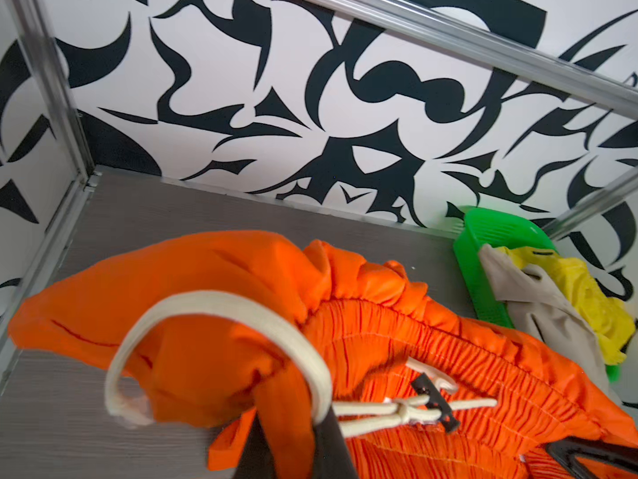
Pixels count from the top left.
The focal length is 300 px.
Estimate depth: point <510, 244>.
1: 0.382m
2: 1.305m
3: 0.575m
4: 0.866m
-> 4
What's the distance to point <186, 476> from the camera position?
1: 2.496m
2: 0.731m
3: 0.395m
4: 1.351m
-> 3
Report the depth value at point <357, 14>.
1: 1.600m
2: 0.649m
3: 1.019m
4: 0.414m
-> 4
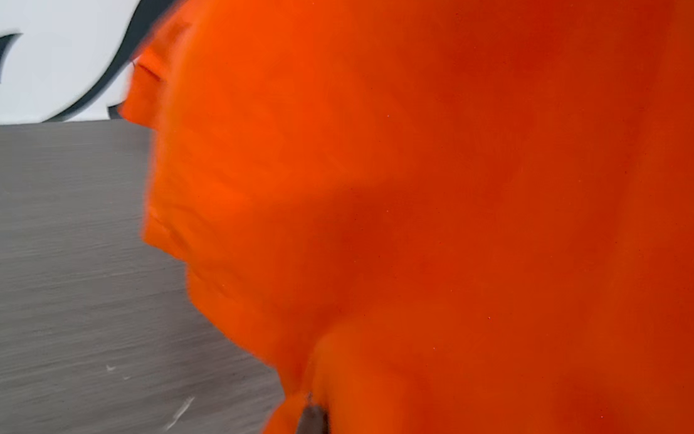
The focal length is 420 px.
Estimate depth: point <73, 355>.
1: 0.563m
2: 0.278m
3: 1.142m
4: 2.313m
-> 2
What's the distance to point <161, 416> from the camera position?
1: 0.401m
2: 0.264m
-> 2
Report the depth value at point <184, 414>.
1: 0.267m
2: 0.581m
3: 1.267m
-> 1
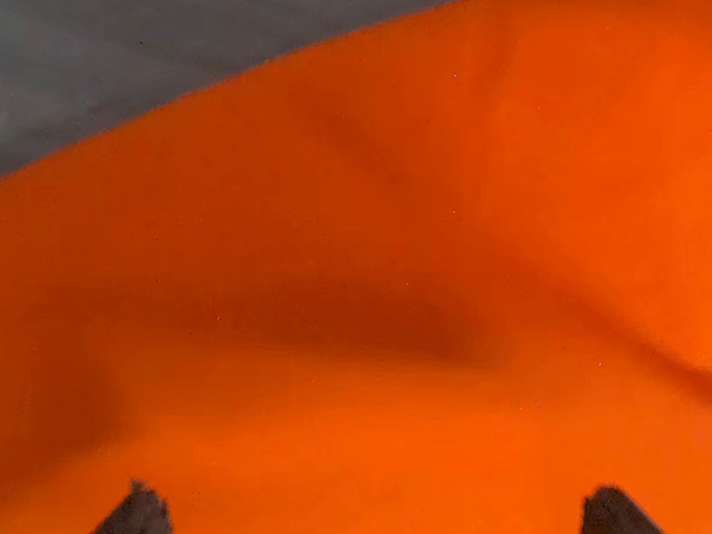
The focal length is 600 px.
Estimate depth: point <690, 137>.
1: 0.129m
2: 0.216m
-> 1
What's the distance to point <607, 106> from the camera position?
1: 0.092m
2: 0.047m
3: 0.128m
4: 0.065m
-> 3
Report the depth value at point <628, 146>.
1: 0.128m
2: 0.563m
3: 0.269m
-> 1
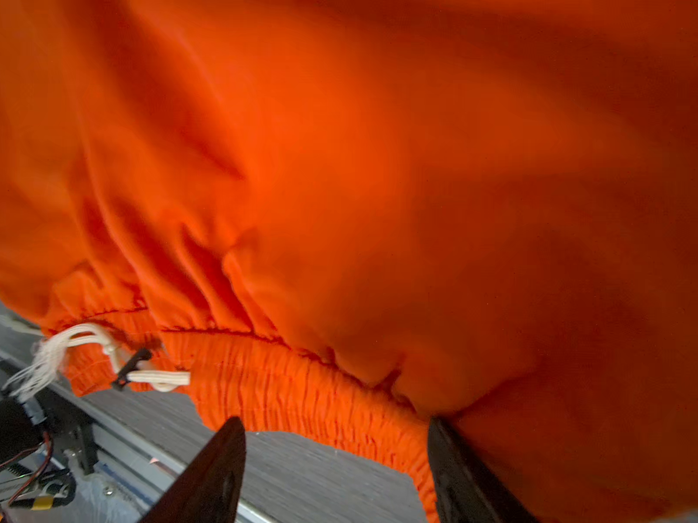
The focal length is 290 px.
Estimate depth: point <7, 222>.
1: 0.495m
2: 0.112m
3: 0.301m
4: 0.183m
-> 4
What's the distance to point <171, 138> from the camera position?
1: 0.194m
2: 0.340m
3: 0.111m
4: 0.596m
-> 3
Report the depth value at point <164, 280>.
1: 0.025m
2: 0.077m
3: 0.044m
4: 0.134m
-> 4
